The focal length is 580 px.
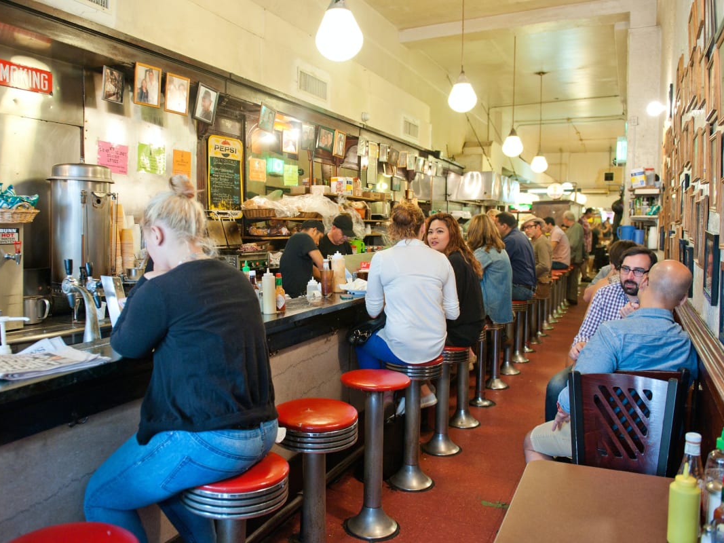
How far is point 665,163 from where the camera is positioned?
5724mm

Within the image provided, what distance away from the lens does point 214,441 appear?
1847 millimetres

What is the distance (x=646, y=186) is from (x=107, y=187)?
5.11 metres

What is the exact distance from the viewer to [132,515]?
1.99 m

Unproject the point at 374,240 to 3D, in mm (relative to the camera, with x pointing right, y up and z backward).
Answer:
(177, 453, -8540)

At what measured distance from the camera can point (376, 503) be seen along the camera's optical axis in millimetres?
3060

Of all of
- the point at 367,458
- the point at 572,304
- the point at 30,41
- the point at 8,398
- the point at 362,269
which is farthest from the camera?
the point at 572,304

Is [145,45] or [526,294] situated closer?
[145,45]

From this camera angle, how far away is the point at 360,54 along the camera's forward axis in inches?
320

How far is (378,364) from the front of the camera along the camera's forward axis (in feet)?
12.6

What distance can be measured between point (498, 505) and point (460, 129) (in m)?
10.9

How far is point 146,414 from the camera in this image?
188 centimetres

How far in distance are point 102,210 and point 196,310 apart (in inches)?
95.6

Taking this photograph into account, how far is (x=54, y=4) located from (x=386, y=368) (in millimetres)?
3262

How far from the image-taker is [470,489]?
357cm

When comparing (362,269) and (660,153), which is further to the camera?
(660,153)

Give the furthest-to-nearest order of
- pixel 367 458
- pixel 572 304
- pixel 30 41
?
pixel 572 304 > pixel 30 41 > pixel 367 458

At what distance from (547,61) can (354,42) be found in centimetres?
754

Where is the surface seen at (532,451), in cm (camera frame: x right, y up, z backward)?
(82, -87, -284)

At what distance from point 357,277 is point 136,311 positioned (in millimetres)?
3310

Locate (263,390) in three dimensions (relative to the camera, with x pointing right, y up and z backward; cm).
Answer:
(-35, -42, -204)

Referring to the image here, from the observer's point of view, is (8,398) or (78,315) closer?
(8,398)

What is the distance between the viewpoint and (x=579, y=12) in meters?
8.15
